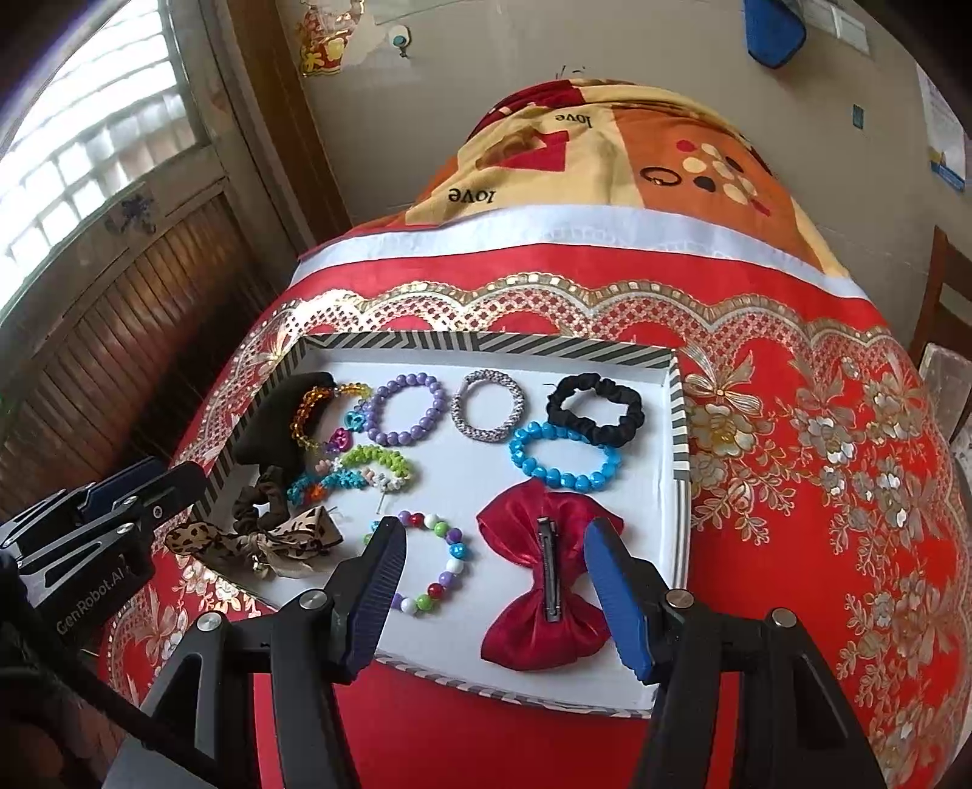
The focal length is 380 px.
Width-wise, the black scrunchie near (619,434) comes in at 6.2 cm.
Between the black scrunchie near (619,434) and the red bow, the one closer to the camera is the red bow.
